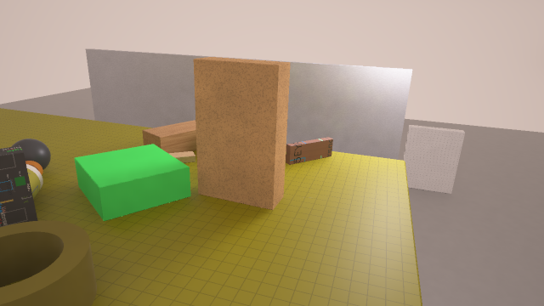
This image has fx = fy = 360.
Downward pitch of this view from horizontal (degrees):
19
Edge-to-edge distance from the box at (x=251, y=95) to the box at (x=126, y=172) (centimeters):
1.2
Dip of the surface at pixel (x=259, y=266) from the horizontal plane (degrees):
0
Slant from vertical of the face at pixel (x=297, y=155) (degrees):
0
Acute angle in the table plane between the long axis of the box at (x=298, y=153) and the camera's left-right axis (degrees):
32
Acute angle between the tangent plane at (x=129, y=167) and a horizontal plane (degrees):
0
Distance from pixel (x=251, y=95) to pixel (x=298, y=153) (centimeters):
22.4
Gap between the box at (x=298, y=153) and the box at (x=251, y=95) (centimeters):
12.4
